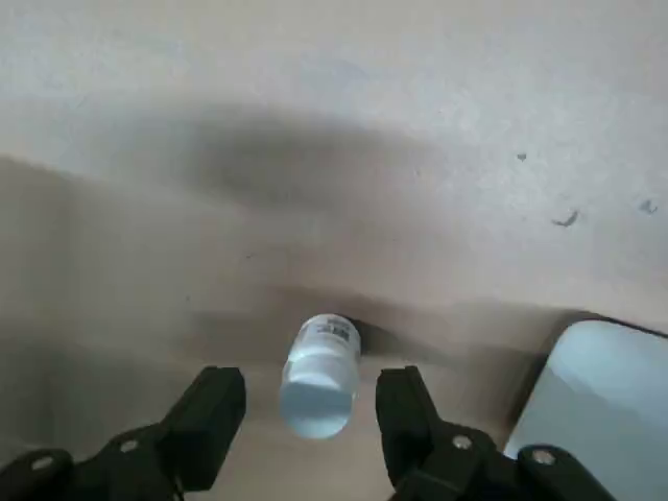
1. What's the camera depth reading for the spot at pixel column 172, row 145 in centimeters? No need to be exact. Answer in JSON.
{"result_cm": 19}
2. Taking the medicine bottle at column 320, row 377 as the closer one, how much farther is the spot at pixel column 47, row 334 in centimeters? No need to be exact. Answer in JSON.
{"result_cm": 7}
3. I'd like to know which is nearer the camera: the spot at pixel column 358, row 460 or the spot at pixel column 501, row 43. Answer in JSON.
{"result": "spot at pixel column 501, row 43"}
